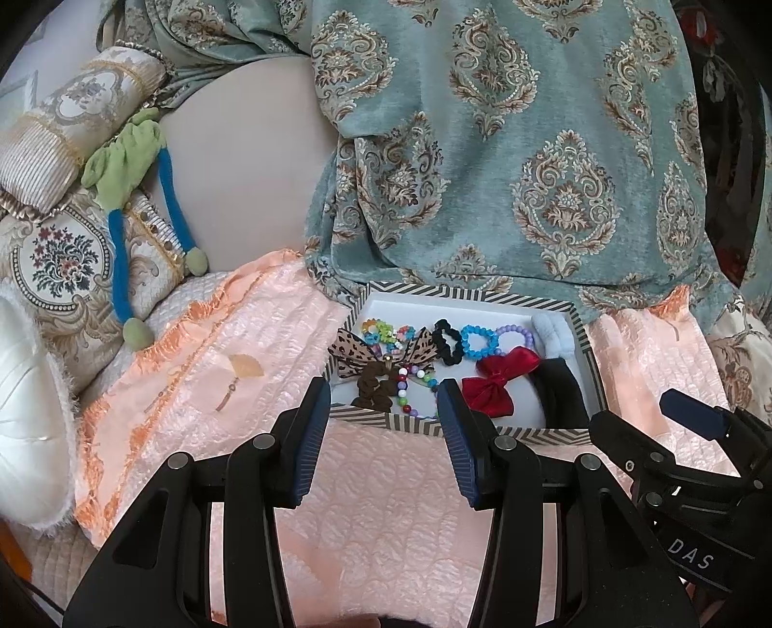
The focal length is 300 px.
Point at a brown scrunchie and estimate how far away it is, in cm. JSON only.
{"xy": [376, 393], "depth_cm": 32.3}
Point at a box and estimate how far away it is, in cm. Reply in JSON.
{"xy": [400, 304], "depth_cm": 46.9}
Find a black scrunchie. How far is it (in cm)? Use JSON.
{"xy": [443, 349], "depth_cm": 35.6}
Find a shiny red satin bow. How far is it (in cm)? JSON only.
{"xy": [486, 395], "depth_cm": 30.9}
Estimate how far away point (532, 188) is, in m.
0.424
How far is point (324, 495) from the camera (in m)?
0.244
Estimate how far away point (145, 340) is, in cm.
42.7
